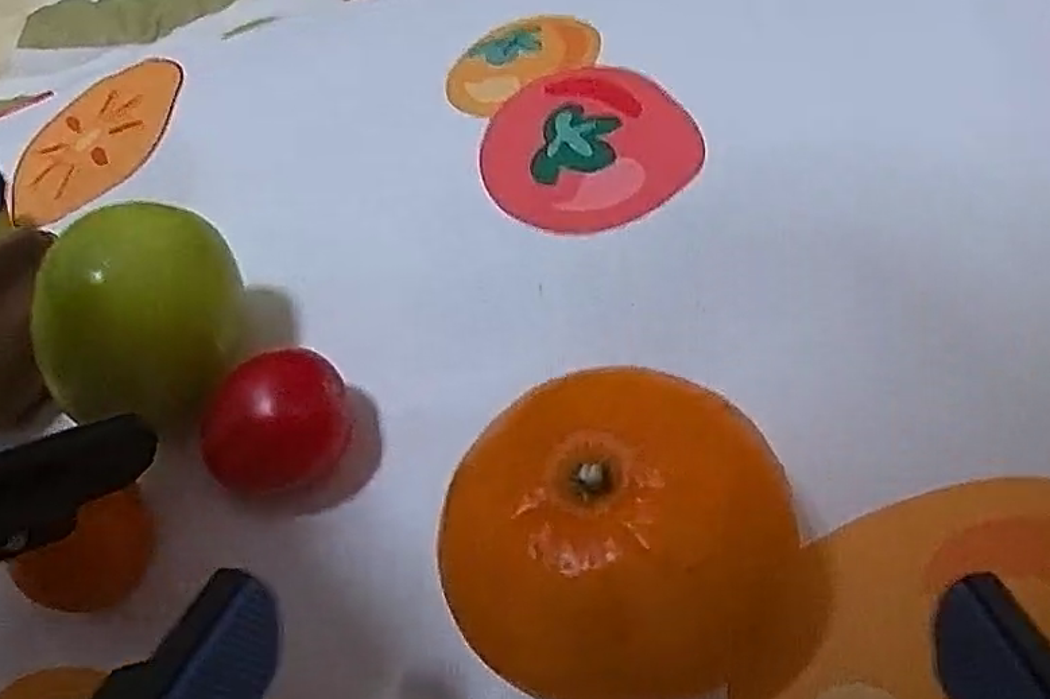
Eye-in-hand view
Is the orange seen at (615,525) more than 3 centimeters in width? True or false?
true

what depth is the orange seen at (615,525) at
116 millimeters

